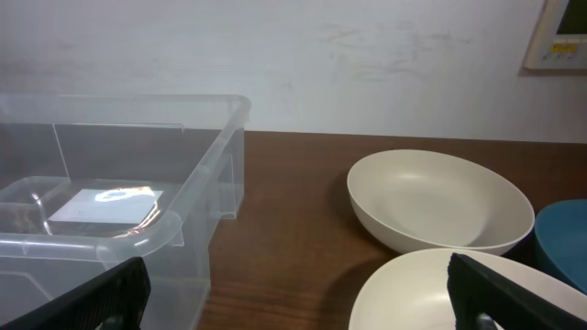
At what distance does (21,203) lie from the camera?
0.409m

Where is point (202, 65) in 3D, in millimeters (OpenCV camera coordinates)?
(-175, -194, 585)

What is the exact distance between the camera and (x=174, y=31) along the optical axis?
56.1 centimetres

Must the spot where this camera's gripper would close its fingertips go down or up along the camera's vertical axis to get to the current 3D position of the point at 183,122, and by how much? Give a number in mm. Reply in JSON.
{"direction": "up", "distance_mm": 91}

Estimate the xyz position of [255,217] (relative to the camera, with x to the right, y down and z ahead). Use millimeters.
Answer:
(-46, 70, 385)

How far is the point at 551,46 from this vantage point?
0.490m

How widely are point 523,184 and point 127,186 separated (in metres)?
0.598

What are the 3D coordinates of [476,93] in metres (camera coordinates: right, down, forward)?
(0.345, -0.130, 0.549)

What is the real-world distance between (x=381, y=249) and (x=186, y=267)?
21.3 cm

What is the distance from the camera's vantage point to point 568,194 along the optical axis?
42.6 centimetres

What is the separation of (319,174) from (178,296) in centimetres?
29.9

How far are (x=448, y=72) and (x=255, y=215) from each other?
43.3cm

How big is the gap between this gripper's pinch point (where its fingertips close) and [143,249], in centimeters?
10.0

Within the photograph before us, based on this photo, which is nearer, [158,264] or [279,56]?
[158,264]

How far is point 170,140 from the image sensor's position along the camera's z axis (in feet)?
1.363

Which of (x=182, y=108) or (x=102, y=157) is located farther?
(x=102, y=157)

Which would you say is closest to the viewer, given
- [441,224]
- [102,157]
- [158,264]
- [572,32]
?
[158,264]

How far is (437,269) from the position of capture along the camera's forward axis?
262mm

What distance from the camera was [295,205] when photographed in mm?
406

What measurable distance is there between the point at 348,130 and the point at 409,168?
0.199m

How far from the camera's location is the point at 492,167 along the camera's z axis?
19.48 inches

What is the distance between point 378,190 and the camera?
0.417m

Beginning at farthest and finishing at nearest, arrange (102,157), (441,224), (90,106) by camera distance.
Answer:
(102,157) → (90,106) → (441,224)

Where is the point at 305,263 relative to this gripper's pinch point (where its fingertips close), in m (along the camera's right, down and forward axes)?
(0.016, 0.072, 0.224)

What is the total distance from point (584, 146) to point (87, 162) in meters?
0.877

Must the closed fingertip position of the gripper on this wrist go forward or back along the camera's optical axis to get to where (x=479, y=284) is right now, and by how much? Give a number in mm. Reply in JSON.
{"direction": "back", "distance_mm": 20}

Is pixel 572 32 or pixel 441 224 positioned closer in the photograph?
pixel 441 224
